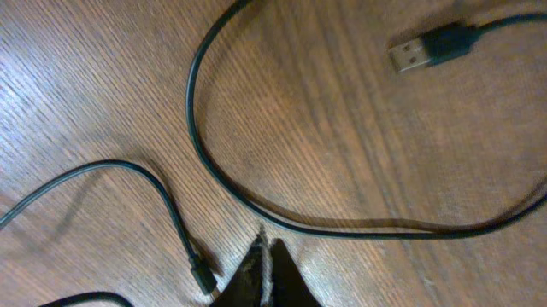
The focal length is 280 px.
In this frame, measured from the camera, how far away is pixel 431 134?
13.6 cm

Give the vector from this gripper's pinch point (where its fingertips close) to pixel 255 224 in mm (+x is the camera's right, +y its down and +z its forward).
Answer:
(-9, 4, 53)

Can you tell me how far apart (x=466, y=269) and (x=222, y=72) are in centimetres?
17.4

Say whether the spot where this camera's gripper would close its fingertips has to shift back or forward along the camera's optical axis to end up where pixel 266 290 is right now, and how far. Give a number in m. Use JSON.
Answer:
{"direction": "back", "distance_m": 0.032}

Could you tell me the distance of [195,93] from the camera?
12.8cm

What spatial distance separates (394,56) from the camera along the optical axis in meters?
0.12

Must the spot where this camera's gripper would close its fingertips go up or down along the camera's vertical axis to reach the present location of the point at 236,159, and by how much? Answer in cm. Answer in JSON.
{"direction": "up", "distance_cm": 3.1}

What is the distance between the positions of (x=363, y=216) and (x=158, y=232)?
110 mm

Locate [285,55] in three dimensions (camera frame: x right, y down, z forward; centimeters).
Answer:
(0.5, -4.4, 12.4)

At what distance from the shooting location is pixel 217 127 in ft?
0.43

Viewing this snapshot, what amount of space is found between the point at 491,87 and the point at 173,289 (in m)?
0.20

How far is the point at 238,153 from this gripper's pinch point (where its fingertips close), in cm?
5.6

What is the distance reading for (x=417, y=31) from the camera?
12.2 centimetres

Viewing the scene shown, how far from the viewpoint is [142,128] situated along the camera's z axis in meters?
0.13

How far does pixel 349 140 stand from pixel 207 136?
69mm

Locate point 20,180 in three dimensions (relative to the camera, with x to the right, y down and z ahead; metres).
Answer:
(-0.127, 0.013, 0.138)

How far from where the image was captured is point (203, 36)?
0.397 feet

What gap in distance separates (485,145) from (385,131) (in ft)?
0.17

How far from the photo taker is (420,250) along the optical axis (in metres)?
0.15

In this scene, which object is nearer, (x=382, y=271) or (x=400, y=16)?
(x=400, y=16)

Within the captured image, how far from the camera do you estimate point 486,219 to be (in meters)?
0.15

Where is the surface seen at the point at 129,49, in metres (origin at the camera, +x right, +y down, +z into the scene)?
(-0.064, -0.047, 0.122)

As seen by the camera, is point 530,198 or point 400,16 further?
point 530,198

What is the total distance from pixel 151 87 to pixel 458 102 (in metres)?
0.14
